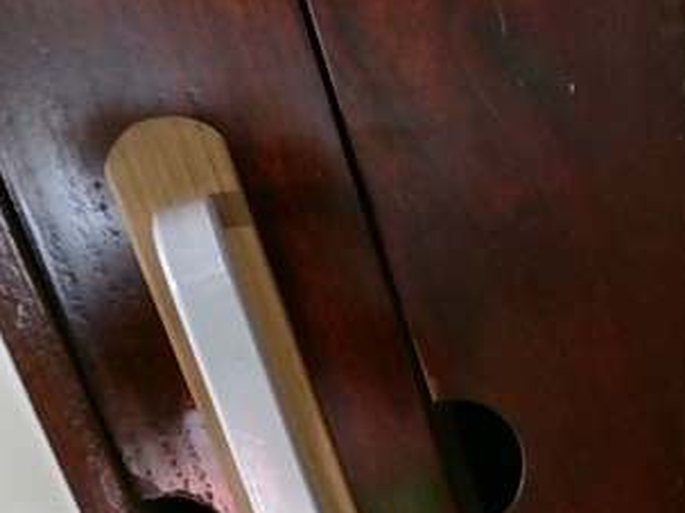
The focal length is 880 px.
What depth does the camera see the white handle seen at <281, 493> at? approximately 20.0cm
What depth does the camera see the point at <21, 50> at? approximately 21.6cm
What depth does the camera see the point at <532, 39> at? approximately 22.6cm
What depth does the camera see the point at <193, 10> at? approximately 21.8cm
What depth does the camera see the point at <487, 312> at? approximately 23.2cm
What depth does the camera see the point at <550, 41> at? approximately 22.6cm
